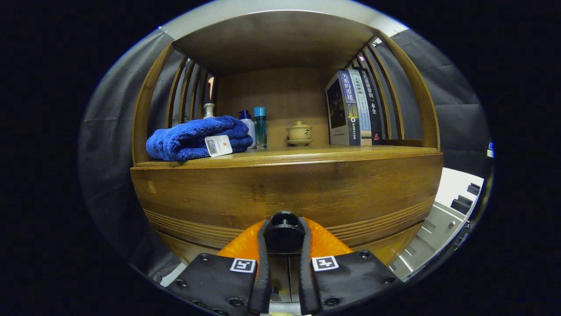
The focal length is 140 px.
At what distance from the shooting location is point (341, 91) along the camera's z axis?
0.32m

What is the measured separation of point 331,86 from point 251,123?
11.58 inches

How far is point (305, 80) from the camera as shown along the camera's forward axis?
18.32 inches

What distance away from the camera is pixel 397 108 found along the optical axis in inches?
9.01

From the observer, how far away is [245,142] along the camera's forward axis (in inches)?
10.87

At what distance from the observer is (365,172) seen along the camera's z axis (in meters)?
0.14

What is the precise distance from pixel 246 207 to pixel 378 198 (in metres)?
0.15

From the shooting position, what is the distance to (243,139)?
27.0cm

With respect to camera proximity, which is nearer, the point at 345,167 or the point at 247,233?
the point at 247,233

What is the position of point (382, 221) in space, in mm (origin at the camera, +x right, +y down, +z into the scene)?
(132, 89, 144)

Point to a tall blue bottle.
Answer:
[260,127]

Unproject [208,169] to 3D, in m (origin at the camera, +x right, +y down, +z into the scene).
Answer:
(-0.082, 0.007, 0.140)

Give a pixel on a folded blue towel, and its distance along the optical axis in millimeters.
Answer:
[197,138], 173 millimeters

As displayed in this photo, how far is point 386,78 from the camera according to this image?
22.3 cm

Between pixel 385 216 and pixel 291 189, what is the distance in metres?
0.14

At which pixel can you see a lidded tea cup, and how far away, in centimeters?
(300, 131), 41.2 centimeters

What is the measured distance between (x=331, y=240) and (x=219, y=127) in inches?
8.93

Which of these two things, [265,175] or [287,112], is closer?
[265,175]

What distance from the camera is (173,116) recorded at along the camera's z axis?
0.856 feet

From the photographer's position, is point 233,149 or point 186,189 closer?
point 186,189
